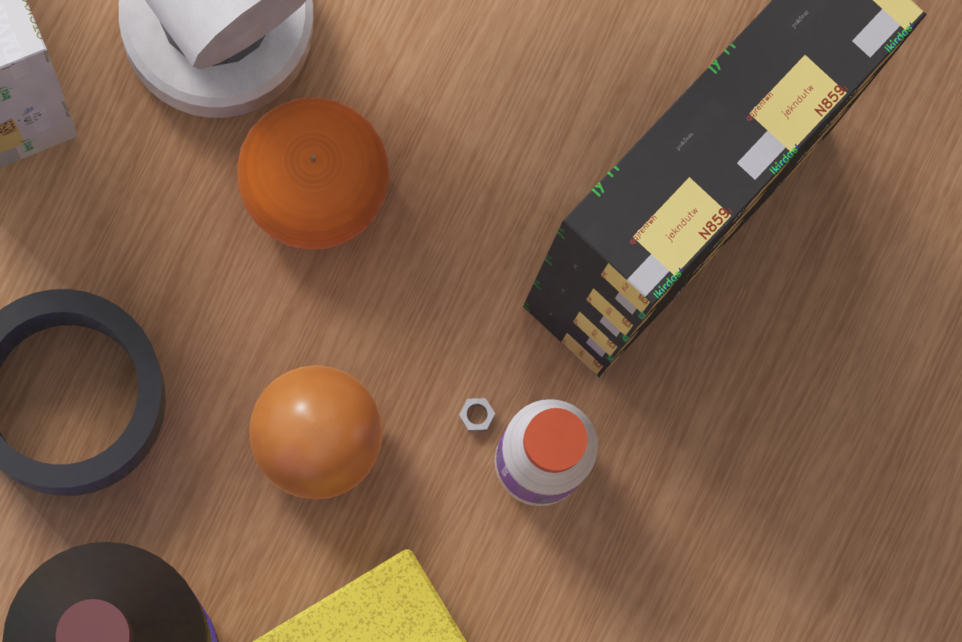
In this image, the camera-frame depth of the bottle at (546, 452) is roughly 153 centimetres.
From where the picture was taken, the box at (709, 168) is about 140 centimetres away.
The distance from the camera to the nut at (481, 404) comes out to 164 centimetres.
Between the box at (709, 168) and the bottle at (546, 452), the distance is 20 centimetres.
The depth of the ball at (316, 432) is 157 centimetres.
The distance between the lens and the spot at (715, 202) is 140 centimetres.
